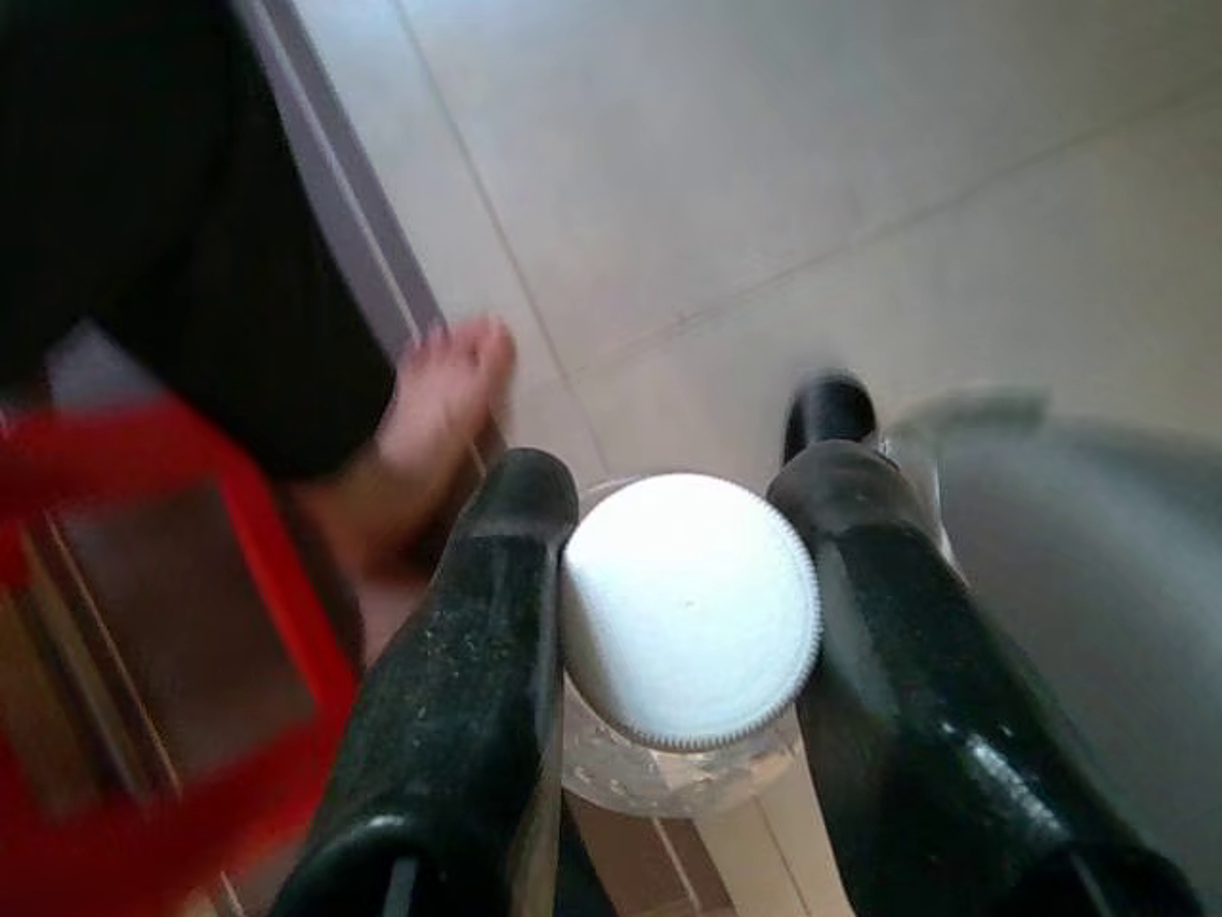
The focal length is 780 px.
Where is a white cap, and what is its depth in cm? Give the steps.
Pixel: (690, 600)
Edges: (691, 474), (691, 749)
Size in pixels = 749 - 474 = 275 px
True size ≈ 2.8 cm
Depth = focal length * true size / size in pixels = 780 * 2.8 / 275 = 7.9 cm
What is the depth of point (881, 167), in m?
0.605
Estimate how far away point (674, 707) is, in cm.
7.4
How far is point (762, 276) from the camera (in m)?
0.613
